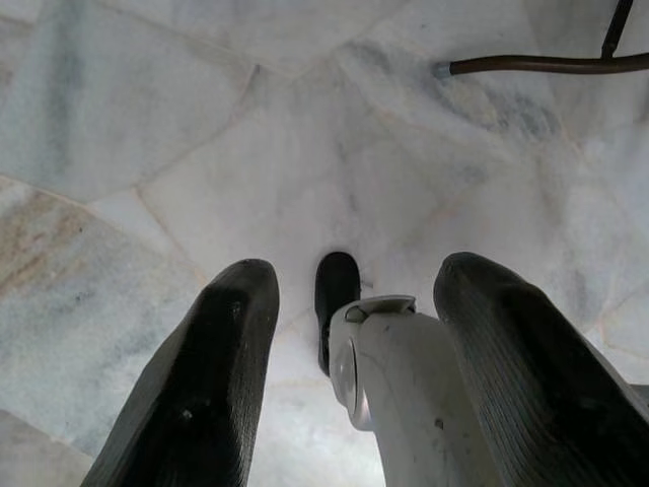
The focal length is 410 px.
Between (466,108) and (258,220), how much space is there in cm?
40.2

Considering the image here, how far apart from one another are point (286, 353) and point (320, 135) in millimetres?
360

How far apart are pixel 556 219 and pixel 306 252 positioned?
1.418 feet

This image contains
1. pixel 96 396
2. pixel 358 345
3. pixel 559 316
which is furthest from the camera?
pixel 96 396

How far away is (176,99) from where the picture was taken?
66.7 cm

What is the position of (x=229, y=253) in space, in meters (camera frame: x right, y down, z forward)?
(-0.159, 0.013, 0.665)

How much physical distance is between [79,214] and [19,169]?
0.386 ft

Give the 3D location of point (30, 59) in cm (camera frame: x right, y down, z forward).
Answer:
(-47.9, -29.9, 65.8)

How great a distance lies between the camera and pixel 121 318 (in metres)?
0.655

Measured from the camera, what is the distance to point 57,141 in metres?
0.655

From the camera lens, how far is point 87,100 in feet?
2.164

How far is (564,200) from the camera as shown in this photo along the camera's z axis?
2.325ft

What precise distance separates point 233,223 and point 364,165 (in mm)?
234

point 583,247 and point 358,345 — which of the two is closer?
point 358,345

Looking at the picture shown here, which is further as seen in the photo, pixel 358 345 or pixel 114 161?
pixel 114 161

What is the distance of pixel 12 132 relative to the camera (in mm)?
652

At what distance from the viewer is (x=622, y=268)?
2.339ft

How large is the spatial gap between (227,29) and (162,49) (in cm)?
11.0

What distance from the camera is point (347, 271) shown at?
0.650m

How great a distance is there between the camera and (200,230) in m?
0.663

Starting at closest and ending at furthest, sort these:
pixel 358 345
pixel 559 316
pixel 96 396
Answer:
pixel 559 316 < pixel 358 345 < pixel 96 396

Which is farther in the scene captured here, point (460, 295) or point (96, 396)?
point (96, 396)

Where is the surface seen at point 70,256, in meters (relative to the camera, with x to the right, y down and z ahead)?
(-0.411, 0.017, 0.653)
